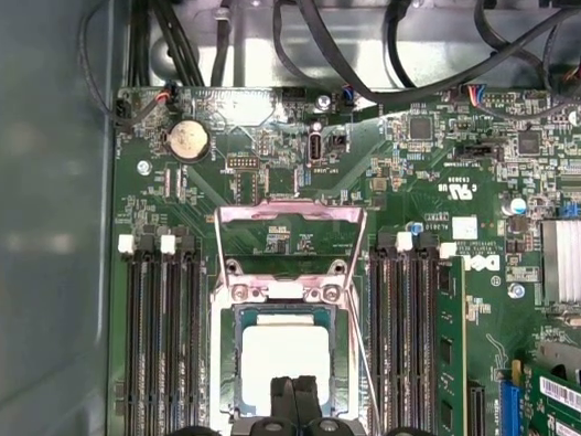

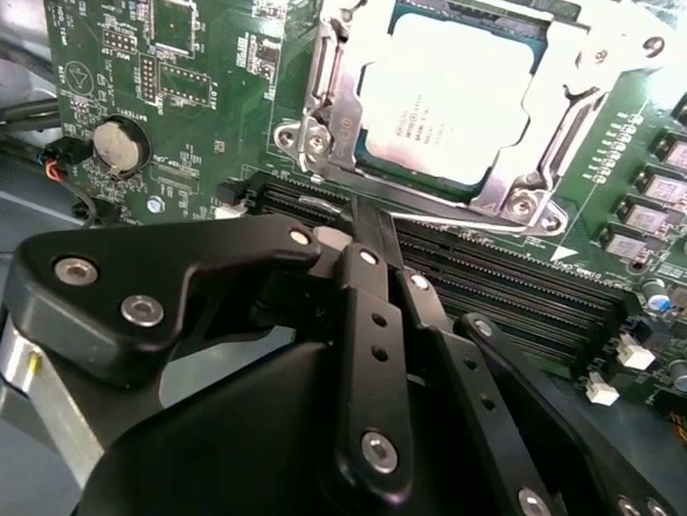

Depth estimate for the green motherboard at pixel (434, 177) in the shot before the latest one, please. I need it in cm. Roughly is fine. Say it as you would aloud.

Twenty-four centimetres.

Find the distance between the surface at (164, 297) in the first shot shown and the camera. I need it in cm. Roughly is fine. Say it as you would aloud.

Twenty-two centimetres.

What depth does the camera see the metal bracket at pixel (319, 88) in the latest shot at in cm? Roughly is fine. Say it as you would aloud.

Fourteen centimetres.

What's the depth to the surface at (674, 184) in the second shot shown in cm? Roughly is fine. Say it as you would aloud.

Thirteen centimetres.

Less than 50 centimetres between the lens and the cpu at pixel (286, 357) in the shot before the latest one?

Yes.

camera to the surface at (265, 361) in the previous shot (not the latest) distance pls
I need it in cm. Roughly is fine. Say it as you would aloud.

Twenty-two centimetres.

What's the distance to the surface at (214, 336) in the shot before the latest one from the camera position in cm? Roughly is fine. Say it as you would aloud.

Twenty-two centimetres.

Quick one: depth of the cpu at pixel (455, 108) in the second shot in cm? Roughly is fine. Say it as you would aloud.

Fourteen centimetres.

